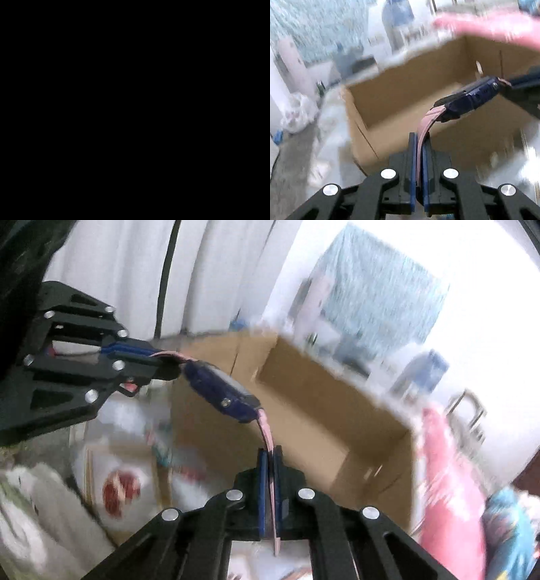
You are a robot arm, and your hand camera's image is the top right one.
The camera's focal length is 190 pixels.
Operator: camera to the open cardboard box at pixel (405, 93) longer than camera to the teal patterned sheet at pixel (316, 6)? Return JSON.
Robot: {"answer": false}
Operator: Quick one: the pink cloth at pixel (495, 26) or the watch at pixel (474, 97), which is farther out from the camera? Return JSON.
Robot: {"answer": "pink cloth"}
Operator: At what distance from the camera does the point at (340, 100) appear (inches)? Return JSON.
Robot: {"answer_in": 22.6}
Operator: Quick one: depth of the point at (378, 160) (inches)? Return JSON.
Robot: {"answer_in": 6.9}
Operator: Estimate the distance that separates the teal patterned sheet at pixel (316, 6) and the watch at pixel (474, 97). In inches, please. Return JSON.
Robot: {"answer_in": 84.9}
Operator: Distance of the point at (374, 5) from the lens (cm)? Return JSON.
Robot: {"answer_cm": 186.0}
